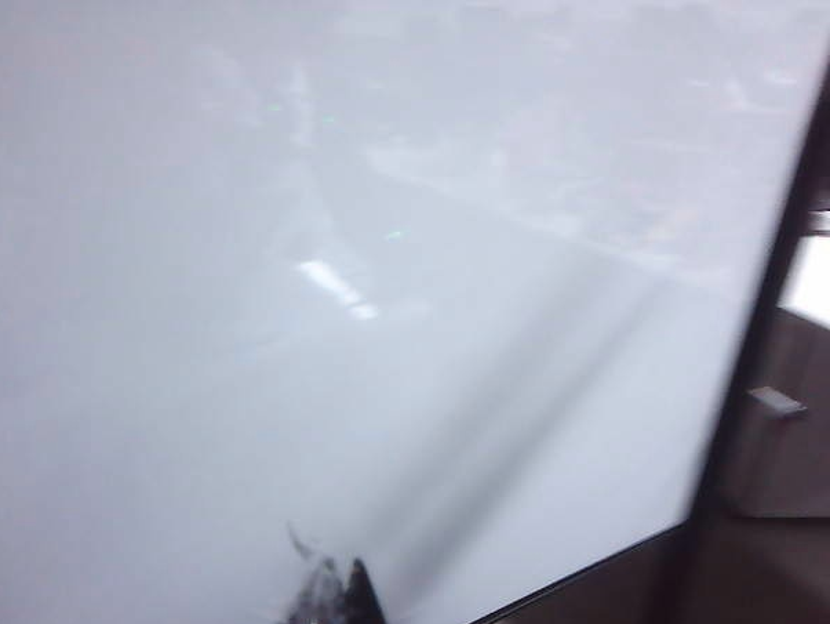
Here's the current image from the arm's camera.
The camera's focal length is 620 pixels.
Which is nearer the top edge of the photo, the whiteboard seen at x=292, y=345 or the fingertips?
The whiteboard seen at x=292, y=345 is closer to the top edge than the fingertips.
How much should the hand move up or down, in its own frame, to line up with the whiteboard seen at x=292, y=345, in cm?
Go 12.1 centimeters down.
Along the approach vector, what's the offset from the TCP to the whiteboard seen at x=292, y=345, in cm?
About 27.9 centimeters along the axis.
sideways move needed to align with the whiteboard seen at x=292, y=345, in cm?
Looks like 6.2 centimeters left.
